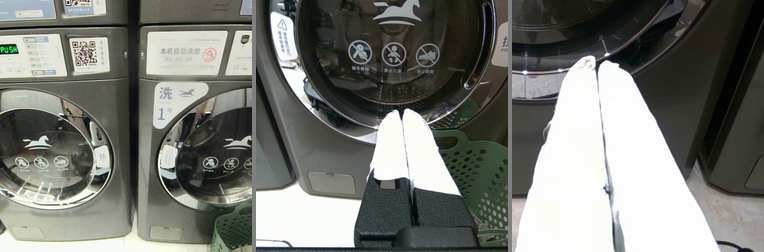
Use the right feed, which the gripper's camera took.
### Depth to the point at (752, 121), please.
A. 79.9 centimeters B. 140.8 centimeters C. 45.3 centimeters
A.

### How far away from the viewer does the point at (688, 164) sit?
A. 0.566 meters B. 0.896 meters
B.

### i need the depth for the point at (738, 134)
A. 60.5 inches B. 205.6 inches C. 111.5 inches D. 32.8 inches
D.

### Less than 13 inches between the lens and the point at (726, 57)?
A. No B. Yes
A.

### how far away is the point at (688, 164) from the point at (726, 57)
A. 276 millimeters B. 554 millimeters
A.

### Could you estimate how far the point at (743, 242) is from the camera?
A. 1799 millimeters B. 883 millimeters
B.

